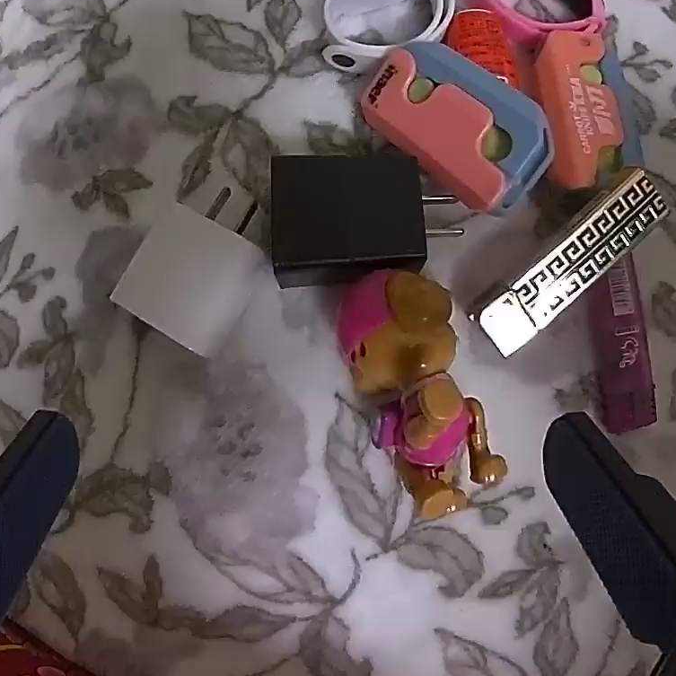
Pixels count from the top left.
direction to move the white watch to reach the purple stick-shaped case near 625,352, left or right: right
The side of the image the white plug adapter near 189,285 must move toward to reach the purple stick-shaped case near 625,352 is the right.
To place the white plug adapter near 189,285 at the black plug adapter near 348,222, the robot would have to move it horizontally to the right in the image.
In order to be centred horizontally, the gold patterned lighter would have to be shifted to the left.
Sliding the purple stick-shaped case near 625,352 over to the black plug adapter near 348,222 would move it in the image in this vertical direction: up.
